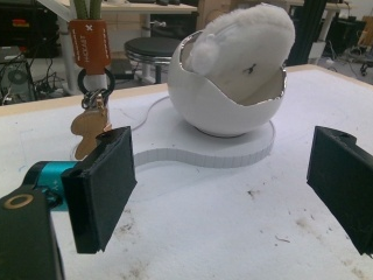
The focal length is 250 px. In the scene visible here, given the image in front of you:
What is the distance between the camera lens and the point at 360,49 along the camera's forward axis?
12.223 ft

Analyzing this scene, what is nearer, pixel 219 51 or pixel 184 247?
pixel 184 247

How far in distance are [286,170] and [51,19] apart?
256.6 centimetres

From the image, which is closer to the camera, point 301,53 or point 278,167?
point 278,167

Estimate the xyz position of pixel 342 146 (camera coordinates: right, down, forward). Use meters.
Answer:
(0.052, 0.002, 0.081)

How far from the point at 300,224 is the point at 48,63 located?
99.46 inches

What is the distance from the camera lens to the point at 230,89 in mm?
307

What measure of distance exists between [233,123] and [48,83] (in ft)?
6.270

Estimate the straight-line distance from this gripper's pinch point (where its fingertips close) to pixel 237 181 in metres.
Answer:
0.152

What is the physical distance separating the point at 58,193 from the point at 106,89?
6.25 inches

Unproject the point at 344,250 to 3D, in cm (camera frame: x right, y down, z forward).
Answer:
(12.8, 8.9, 19.6)

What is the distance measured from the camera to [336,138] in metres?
0.086

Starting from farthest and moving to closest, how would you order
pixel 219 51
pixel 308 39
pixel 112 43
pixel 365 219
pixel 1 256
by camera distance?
pixel 112 43, pixel 308 39, pixel 219 51, pixel 365 219, pixel 1 256

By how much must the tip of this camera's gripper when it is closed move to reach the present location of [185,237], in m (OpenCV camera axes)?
(-0.016, 0.069, 0.085)

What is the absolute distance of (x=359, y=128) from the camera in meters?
0.378

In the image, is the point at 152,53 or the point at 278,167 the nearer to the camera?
the point at 278,167

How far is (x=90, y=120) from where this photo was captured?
22.6cm

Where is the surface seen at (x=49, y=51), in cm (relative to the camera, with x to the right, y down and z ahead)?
(-124.6, -80.3, 236.3)

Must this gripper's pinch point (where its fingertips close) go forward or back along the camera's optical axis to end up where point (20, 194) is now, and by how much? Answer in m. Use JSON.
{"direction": "back", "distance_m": 0.044}

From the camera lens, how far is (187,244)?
0.632 feet

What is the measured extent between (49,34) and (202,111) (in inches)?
99.89

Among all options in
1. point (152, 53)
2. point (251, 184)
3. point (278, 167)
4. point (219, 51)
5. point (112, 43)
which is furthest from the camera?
point (112, 43)

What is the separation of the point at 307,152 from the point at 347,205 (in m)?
0.256

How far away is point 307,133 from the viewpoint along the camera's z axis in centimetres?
35.2

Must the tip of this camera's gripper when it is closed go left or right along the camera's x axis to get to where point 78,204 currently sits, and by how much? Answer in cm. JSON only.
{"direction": "left", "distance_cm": 4.5}

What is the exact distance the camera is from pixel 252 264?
0.182 m

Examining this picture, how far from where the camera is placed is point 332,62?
3163 mm
